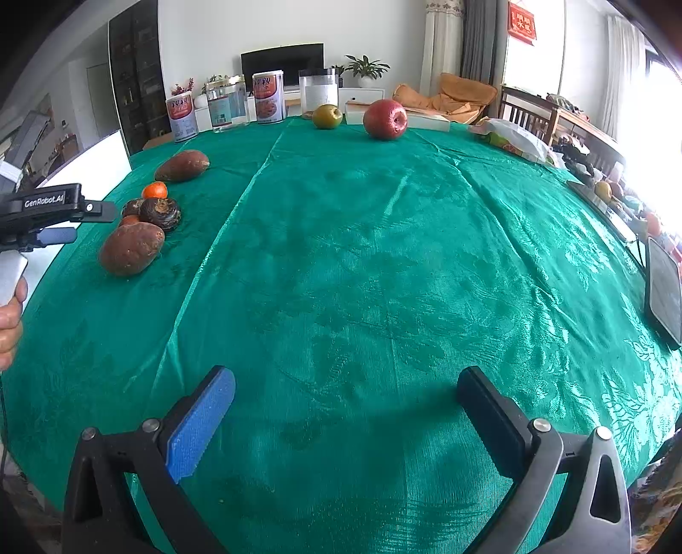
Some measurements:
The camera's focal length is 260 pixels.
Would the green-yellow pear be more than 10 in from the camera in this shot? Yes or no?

yes

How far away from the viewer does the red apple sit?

12.1 in

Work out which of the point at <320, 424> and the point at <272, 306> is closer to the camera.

the point at <320, 424>

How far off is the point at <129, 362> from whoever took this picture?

4.3 in

